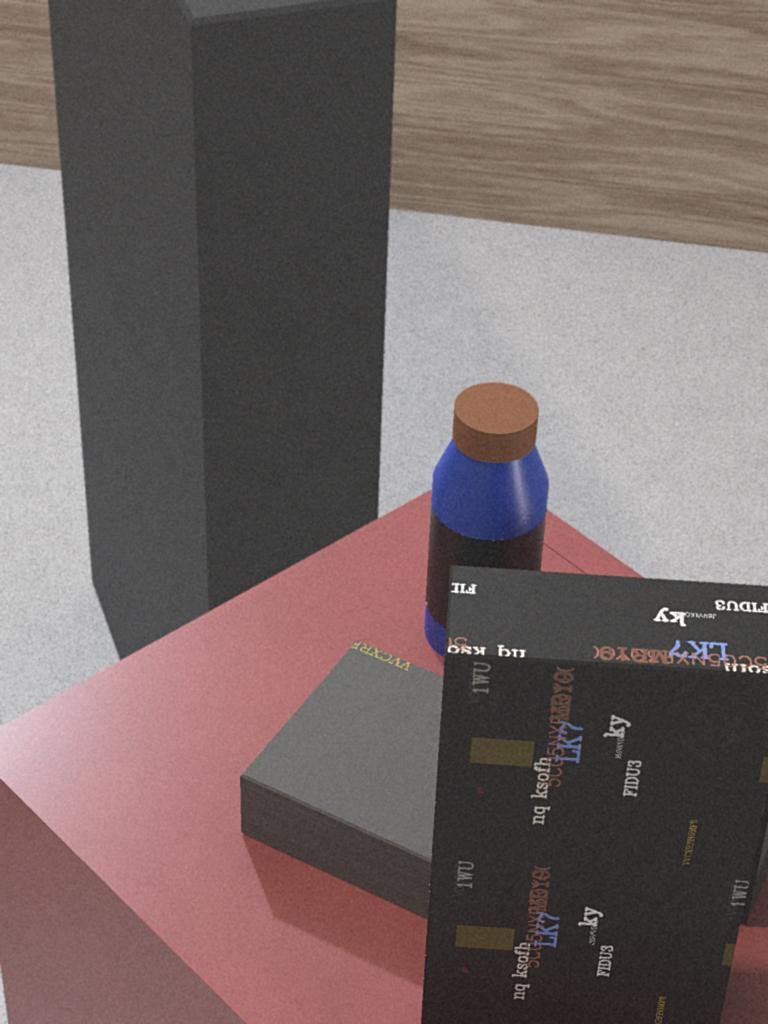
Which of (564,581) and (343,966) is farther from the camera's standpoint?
(343,966)

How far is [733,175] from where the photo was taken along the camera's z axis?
3226mm

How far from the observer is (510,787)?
2.031 ft

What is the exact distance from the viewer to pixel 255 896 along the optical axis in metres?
0.74

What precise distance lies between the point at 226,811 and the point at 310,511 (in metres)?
1.18

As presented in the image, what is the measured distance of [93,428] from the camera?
2437 mm

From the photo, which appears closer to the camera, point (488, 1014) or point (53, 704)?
point (488, 1014)

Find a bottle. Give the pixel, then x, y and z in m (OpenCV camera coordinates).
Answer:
(485,494), at (0.036, -0.006, 0.777)

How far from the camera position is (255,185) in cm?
170.9

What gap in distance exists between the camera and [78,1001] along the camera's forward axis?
2.666 ft

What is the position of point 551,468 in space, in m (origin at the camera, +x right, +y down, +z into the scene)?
(0.220, -0.057, 2.889)

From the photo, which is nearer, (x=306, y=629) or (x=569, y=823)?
(x=569, y=823)

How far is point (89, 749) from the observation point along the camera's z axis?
2.589ft

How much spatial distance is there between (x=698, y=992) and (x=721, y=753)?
105 mm

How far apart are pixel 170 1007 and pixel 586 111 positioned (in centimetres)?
259.4

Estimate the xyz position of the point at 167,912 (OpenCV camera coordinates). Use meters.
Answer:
(-0.072, 0.134, 0.733)

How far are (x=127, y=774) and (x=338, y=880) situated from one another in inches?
3.51

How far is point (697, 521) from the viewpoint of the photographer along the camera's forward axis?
2.81m
